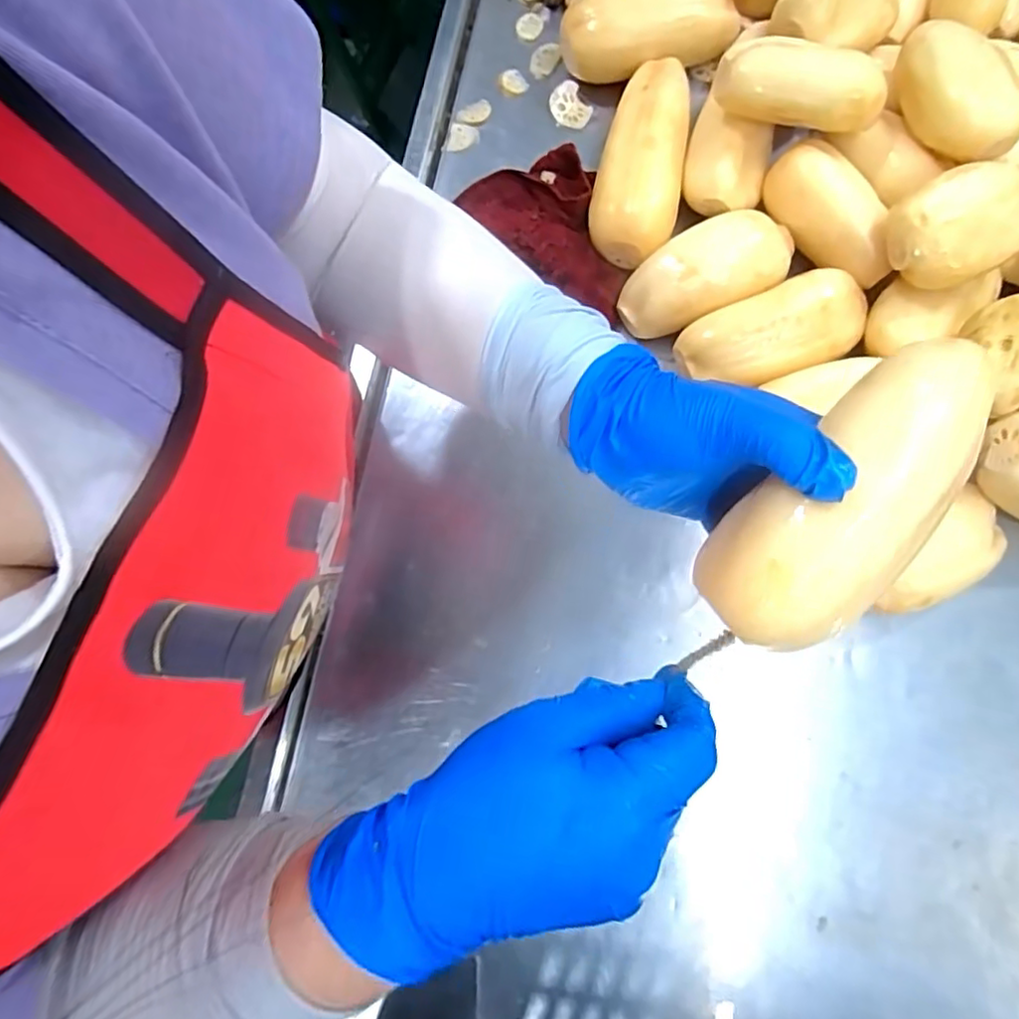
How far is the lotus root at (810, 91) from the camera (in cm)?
49.6
